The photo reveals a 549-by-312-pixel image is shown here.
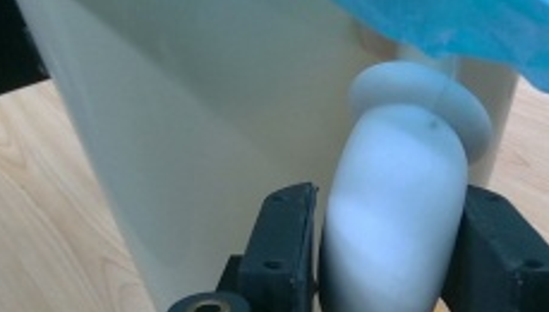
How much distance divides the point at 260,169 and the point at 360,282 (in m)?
0.090

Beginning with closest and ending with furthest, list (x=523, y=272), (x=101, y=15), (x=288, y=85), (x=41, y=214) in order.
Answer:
(x=523, y=272) < (x=101, y=15) < (x=288, y=85) < (x=41, y=214)

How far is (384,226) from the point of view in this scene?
0.087 m

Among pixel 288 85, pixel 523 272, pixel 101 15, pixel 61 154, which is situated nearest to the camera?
pixel 523 272

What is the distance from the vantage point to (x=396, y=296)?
84 millimetres

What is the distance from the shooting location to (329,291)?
90 mm

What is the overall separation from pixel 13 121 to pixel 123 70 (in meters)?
0.396

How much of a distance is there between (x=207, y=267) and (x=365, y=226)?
0.116 meters

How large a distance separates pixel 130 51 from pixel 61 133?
1.178 ft

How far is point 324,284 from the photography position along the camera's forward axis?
9.2 centimetres

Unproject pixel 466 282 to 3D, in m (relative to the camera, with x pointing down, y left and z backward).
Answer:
(0.022, -0.034, -0.087)

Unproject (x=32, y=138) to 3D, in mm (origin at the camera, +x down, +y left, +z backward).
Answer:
(-14, 204, -472)

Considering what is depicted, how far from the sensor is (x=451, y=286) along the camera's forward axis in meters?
0.094

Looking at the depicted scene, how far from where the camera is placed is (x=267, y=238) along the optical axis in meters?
0.084

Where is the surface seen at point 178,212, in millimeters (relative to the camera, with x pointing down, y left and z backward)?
(19, 31, -178)

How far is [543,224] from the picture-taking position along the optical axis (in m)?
0.329

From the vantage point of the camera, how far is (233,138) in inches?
6.48

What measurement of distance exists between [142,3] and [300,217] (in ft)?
0.202

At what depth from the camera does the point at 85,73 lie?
15.4 cm

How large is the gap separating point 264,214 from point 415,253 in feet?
0.089

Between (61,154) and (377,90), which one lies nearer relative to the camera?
(377,90)

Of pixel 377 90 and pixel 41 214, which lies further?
pixel 41 214
